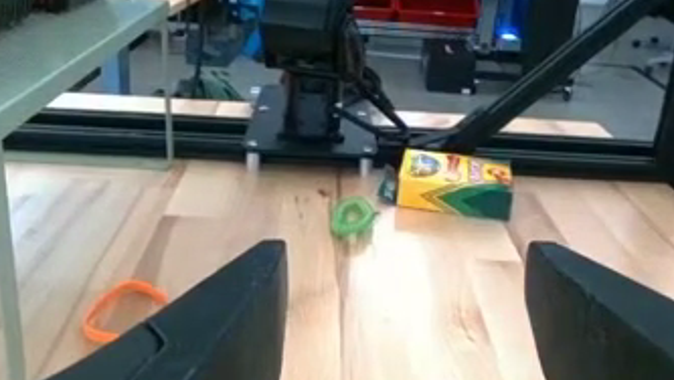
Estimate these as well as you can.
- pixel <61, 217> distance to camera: 20.3in
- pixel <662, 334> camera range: 2.8in
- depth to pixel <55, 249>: 18.5in
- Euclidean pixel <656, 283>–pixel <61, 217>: 17.7in
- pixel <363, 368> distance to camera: 14.7in
